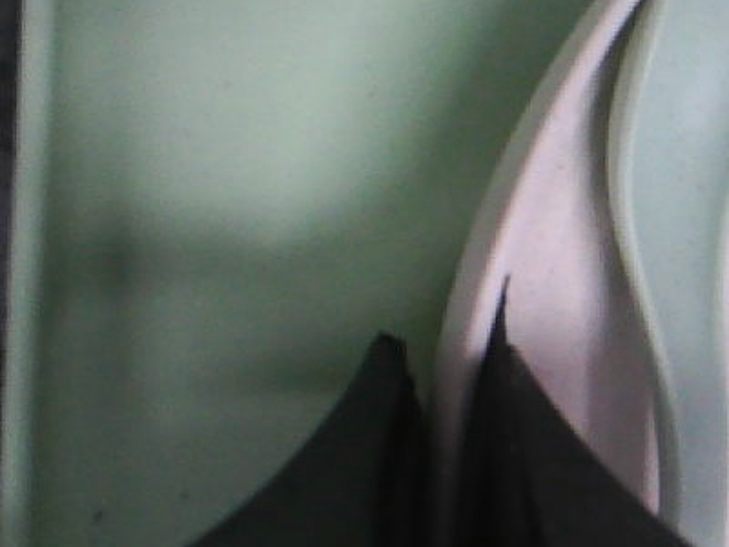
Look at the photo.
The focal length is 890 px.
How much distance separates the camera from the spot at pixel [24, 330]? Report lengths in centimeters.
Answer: 11.8
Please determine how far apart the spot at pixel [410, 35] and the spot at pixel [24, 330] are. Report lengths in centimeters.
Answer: 7.3
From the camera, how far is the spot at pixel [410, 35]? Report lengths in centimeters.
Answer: 14.5
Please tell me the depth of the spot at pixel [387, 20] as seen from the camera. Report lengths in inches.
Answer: 5.6
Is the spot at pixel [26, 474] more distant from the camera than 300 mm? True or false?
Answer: false
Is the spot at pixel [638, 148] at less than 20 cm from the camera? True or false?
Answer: true
